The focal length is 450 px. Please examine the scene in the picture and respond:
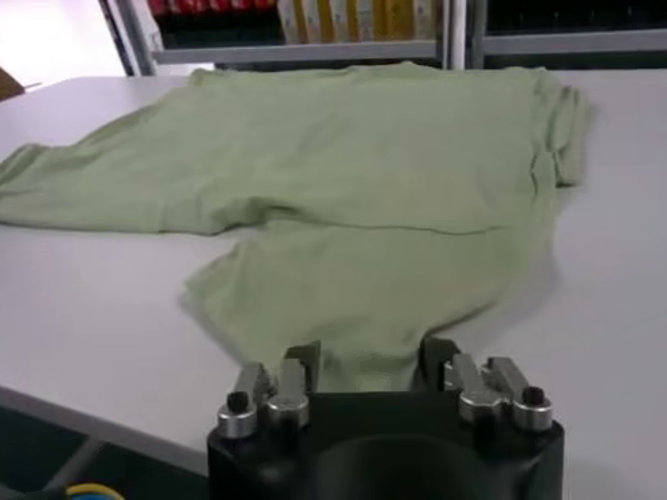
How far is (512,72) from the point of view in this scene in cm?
57.3

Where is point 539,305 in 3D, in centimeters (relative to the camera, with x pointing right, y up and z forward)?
(12.1, -3.2, 25.7)

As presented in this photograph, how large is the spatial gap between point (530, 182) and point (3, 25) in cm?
304.2

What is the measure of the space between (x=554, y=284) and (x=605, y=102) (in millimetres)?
320

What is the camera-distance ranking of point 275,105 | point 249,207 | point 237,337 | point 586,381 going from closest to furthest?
point 586,381, point 237,337, point 249,207, point 275,105

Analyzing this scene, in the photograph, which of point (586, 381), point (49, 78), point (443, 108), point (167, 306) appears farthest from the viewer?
point (49, 78)

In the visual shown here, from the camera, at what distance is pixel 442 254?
0.953 ft

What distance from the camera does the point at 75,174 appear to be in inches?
19.25

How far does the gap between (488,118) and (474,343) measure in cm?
30.4

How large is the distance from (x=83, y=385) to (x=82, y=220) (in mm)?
191

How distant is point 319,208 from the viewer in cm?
34.8

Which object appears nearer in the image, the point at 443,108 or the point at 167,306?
the point at 167,306

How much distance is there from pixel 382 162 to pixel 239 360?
237 millimetres

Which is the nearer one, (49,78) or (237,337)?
(237,337)

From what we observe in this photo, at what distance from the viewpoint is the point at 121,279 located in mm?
330

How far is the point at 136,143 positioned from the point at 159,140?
0.03 m

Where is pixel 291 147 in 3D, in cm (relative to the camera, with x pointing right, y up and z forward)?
(-4.3, 10.7, 47.4)

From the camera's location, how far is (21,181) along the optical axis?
0.49 metres

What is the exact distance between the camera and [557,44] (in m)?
0.98

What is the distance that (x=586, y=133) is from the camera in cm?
42.3

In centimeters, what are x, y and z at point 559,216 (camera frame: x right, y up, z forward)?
(16.7, 2.5, 32.4)

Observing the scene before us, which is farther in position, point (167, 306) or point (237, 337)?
point (167, 306)

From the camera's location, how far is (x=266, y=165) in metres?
0.45
